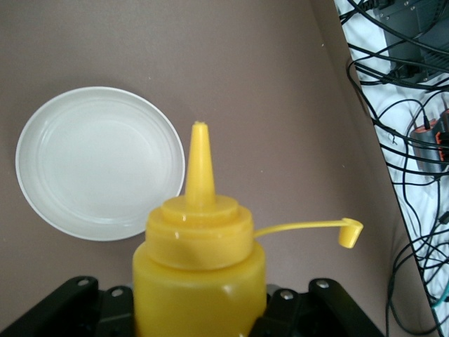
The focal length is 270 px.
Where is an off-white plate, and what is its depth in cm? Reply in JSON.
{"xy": [100, 161], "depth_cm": 35.7}
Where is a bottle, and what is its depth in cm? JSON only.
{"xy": [198, 263], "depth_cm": 8.9}
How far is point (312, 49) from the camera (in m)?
0.418
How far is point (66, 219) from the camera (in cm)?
34.8
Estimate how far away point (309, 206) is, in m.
0.469
